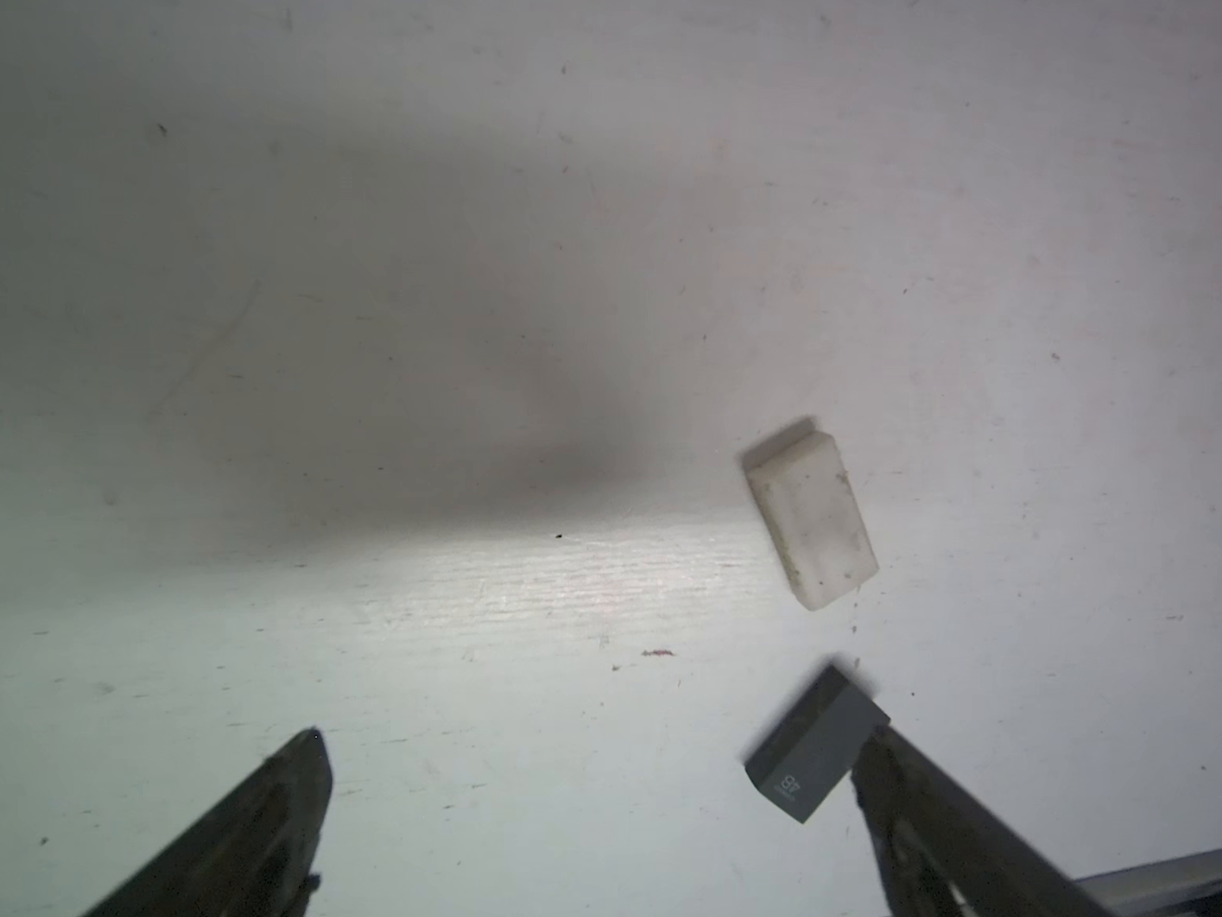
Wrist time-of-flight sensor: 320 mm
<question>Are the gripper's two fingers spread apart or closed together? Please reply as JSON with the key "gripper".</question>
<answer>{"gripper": "open"}</answer>
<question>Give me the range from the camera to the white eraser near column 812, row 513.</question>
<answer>15.0 cm.</answer>
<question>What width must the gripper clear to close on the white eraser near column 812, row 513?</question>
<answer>2.6 cm.</answer>
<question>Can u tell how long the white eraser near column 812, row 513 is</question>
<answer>4.9 cm.</answer>
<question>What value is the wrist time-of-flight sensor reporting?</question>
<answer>The wrist time-of-flight sensor reports 320 mm.</answer>
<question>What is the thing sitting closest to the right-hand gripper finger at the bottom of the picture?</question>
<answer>a small dark grey block</answer>
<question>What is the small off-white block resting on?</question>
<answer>a scuffed white surface</answer>
